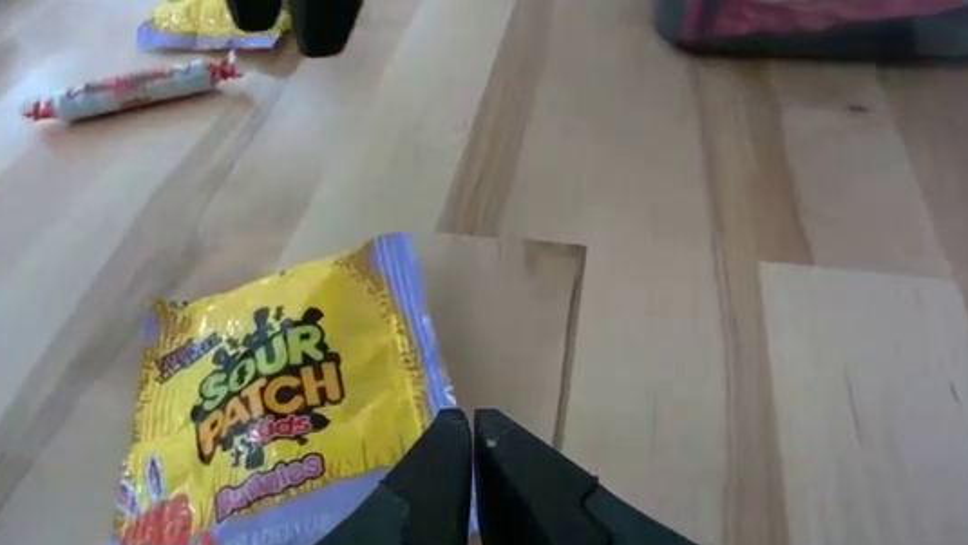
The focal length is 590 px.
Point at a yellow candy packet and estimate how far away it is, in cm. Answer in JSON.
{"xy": [294, 381], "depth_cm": 13.2}
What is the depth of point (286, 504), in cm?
11.6
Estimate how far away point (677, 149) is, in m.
0.184
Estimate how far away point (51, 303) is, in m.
0.175
